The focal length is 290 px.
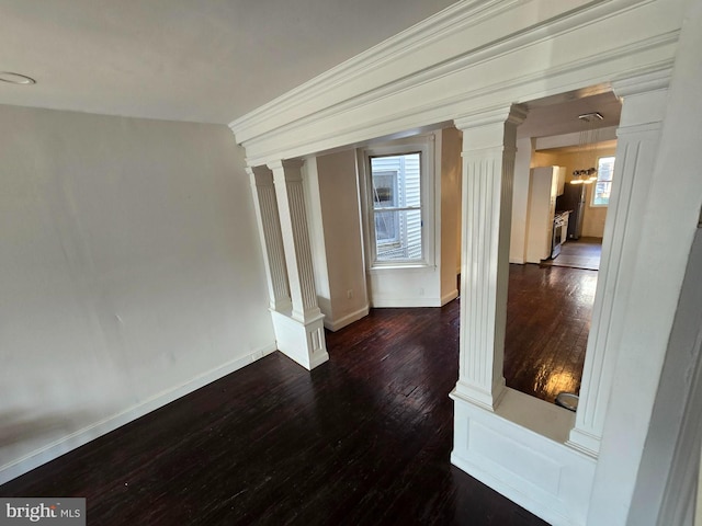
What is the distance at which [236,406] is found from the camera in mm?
2461

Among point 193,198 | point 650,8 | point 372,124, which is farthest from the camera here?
point 193,198

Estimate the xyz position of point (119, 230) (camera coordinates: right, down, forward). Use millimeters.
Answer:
(-1737, -242, 2178)

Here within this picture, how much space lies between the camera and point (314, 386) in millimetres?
2621

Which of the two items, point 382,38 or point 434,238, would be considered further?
point 434,238

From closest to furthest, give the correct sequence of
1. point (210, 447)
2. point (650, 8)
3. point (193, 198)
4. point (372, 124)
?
point (650, 8), point (372, 124), point (210, 447), point (193, 198)

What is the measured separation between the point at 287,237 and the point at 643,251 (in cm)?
236

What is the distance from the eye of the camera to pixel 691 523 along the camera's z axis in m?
0.54

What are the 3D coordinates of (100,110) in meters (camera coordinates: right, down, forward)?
(-1.69, -1.03, 1.97)

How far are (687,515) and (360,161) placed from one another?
3582mm

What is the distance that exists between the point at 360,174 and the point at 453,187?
49.6 inches

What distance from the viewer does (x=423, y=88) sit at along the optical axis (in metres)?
1.38

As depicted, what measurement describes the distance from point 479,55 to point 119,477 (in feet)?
10.3

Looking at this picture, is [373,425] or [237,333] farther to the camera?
[237,333]

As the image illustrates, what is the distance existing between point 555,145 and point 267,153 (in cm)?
565

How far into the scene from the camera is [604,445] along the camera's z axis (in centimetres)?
111

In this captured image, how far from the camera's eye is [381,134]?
5.30 feet

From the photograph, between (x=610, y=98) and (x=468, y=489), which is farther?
(x=610, y=98)

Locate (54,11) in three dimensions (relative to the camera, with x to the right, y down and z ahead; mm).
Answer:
(-1004, -852, 984)

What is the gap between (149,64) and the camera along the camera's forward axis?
4.63ft

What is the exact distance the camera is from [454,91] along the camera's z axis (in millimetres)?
1296

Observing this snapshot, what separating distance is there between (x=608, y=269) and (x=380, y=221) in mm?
2981

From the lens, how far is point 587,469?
4.19 ft
